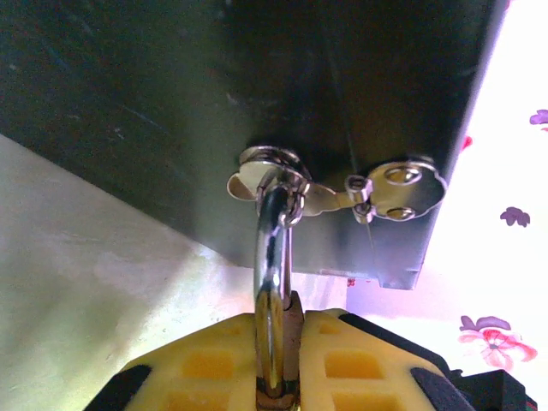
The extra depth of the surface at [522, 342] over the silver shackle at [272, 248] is 19 inches.
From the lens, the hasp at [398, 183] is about 3 inches away.
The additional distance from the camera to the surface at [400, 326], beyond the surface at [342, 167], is 21 inches.
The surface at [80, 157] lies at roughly 3 inches from the camera.
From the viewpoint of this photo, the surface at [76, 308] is 3 inches away.
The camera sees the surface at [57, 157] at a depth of 3 inches.
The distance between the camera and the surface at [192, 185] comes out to 3 inches.
